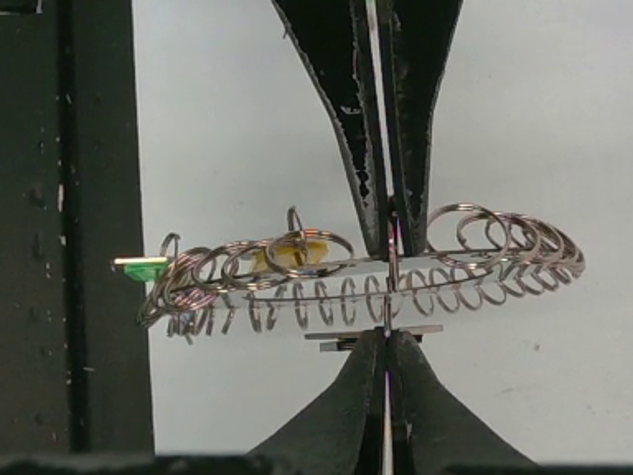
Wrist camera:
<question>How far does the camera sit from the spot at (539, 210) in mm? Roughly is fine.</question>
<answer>436</answer>
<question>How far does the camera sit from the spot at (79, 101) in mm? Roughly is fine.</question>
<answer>397</answer>
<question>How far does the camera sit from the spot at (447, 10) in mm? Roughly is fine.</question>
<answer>114</answer>
